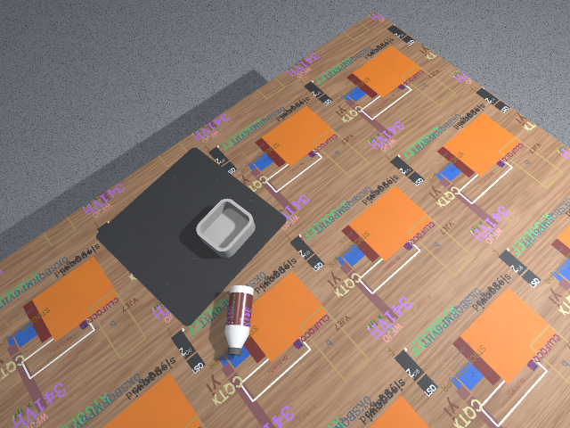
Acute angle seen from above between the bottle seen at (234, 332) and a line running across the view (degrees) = 86 deg
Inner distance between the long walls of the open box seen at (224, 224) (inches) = 3 in
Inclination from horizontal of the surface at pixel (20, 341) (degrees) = 0 deg
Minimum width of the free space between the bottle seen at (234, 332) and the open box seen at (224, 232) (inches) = 3 in
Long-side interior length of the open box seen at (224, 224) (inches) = 4 in
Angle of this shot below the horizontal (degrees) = 65 deg
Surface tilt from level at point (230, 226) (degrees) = 0 deg
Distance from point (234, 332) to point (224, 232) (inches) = 10 in
